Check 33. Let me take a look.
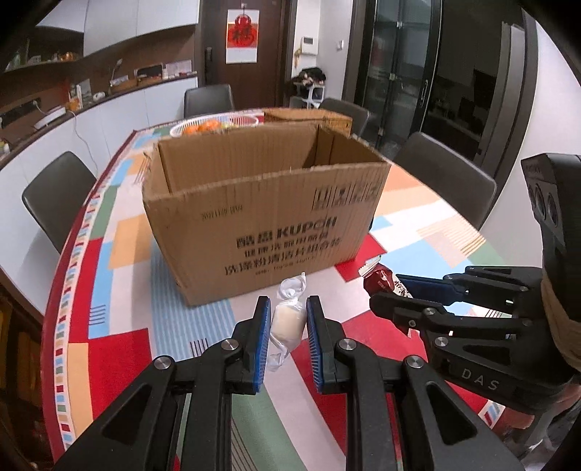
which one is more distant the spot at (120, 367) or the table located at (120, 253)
the table located at (120, 253)

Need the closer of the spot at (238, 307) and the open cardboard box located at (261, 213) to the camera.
the open cardboard box located at (261, 213)

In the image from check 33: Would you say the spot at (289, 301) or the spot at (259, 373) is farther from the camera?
the spot at (289, 301)

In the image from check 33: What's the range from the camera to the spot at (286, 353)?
11.3cm

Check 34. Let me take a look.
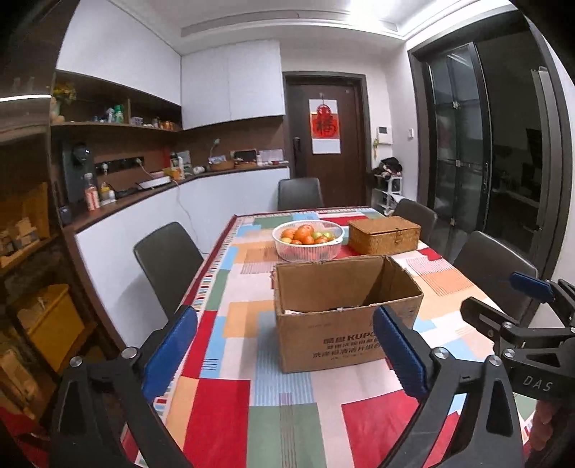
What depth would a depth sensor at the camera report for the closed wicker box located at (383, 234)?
69.1cm

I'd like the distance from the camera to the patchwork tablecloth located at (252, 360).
38.5cm

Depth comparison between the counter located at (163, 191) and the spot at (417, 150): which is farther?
the spot at (417, 150)

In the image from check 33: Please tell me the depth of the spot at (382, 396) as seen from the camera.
5.2cm

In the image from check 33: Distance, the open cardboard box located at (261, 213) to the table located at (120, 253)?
27.3cm

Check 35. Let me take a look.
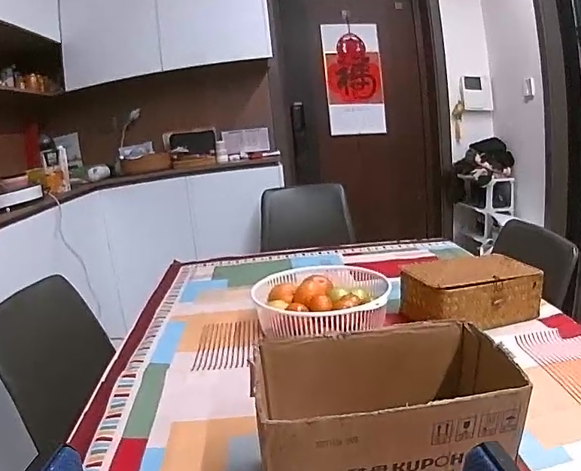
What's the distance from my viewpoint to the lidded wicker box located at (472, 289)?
75.5cm

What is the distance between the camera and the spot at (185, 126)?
240.1cm

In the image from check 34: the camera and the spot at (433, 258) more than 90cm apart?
no

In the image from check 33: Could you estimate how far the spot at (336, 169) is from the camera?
17.8cm

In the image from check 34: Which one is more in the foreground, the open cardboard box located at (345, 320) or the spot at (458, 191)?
the open cardboard box located at (345, 320)

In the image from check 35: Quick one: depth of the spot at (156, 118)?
237.8cm

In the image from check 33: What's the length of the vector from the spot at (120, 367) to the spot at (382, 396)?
26.5cm

